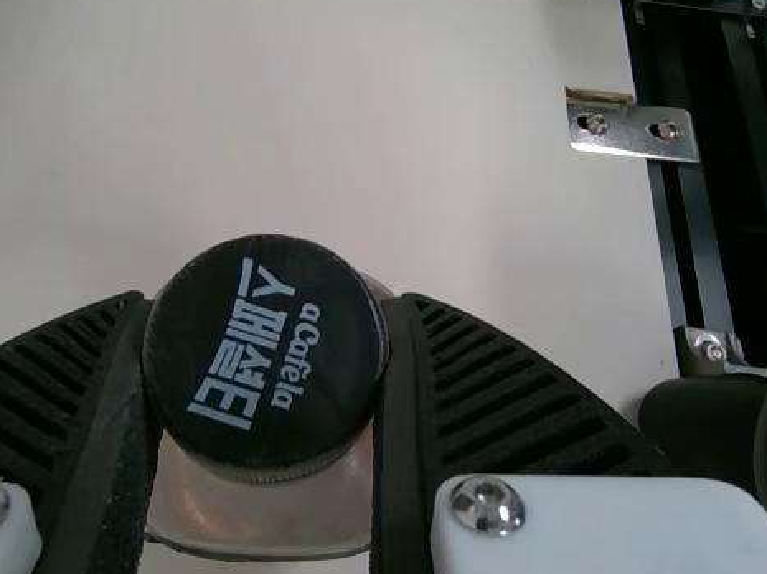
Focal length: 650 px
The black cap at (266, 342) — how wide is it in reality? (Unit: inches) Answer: About 1.6 inches
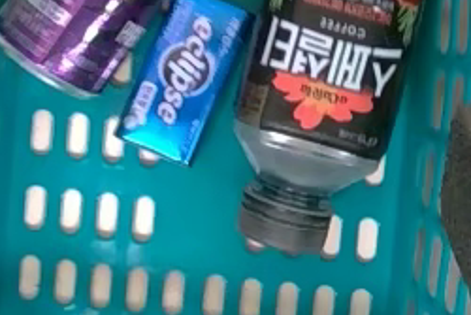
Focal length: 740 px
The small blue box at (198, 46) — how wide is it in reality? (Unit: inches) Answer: About 1.4 inches
